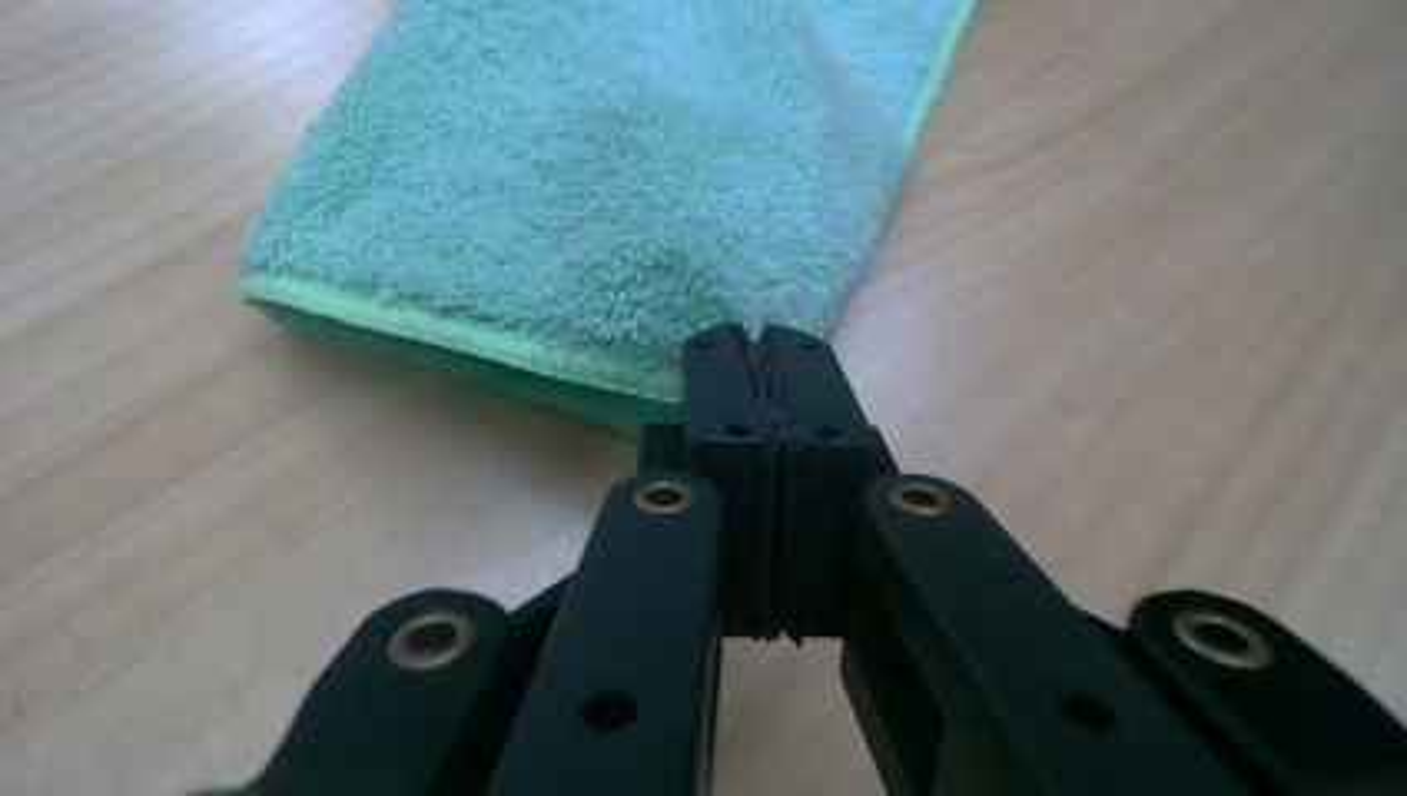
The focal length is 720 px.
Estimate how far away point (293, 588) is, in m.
0.135
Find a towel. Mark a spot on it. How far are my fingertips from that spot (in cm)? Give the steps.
Where the fingertips would meet: at (735, 367), depth ≈ 10.8 cm
Towel: at (592, 174), depth ≈ 15.8 cm
Forward = object depth - fingertip depth = 15.8 - 10.8 = 5.0 cm
Right of the fingertips ≈ -2.9 cm
Down from the fingertips ≈ -4.5 cm
Total distance = √(forward² + right² + down²) = √(5.0² + (-2.9)² + (-4.5)²) = 7.3 cm
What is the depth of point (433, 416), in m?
0.152
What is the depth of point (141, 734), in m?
0.122
